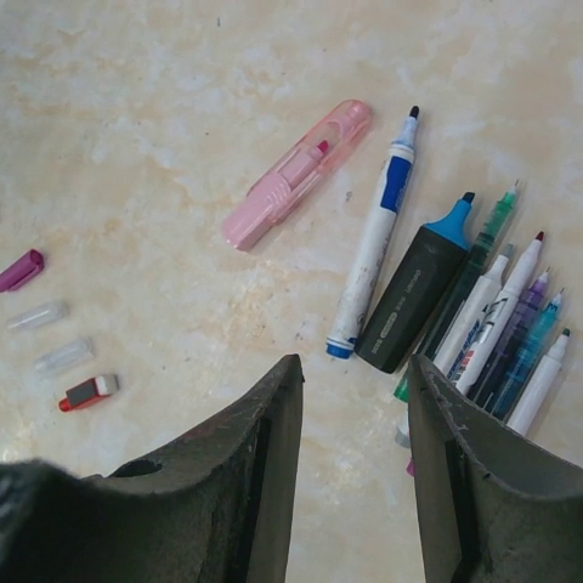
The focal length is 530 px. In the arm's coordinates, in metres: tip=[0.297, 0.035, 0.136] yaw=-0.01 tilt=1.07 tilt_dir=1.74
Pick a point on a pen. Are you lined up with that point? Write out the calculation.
Pen: pixel (352, 306)
Going straight down, the gripper lands at: (436, 376)
Offset right in the picture: about -0.040 m
Offset up in the picture: about 0.036 m
Picture right, in the arm's axes = (cos(yaw), sin(yaw)) = (cos(-0.01), sin(-0.01)) = (1.000, -0.010)
Picture up, in the arm's axes = (-sin(yaw), cos(yaw)) = (0.010, 1.000)
Move = offset right * picture right + offset up * picture up = -0.040 * (1.000, -0.010) + 0.036 * (0.010, 1.000) = (-0.040, 0.036) m
Goal = tip + move = (0.297, 0.035) + (-0.040, 0.036) = (0.257, 0.071) m
Distance to move = sqrt((-0.040)^2 + 0.036^2) = 0.054 m
Lined up (within 0.02 m)? 0.054 >= 0.02, so no
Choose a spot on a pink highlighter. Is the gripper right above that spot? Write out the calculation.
Pink highlighter: pixel (321, 151)
Going straight down, the gripper lands at: (436, 376)
Offset right in the picture: about -0.059 m
Offset up in the picture: about 0.123 m
Picture right, in the arm's axes = (cos(yaw), sin(yaw)) = (cos(-0.01), sin(-0.01)) = (1.000, -0.010)
Picture up, in the arm's axes = (-sin(yaw), cos(yaw)) = (0.010, 1.000)
Move = offset right * picture right + offset up * picture up = -0.059 * (1.000, -0.010) + 0.123 * (0.010, 1.000) = (-0.058, 0.124) m
Goal = tip + move = (0.297, 0.035) + (-0.058, 0.124) = (0.239, 0.159) m
Distance to move = sqrt((-0.058)^2 + 0.124^2) = 0.137 m
Lined up (within 0.02 m)? 0.137 >= 0.02, so no
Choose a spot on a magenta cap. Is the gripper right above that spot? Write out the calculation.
Magenta cap: pixel (23, 270)
Going straight down, the gripper lands at: (436, 376)
Offset right in the picture: about -0.283 m
Offset up in the picture: about 0.072 m
Picture right, in the arm's axes = (cos(yaw), sin(yaw)) = (cos(-0.01), sin(-0.01)) = (1.000, -0.010)
Picture up, in the arm's axes = (-sin(yaw), cos(yaw)) = (0.010, 1.000)
Move = offset right * picture right + offset up * picture up = -0.283 * (1.000, -0.010) + 0.072 * (0.010, 1.000) = (-0.282, 0.075) m
Goal = tip + move = (0.297, 0.035) + (-0.282, 0.075) = (0.015, 0.110) m
Distance to move = sqrt((-0.282)^2 + 0.075^2) = 0.292 m
Lined up (within 0.02 m)? 0.292 >= 0.02, so no
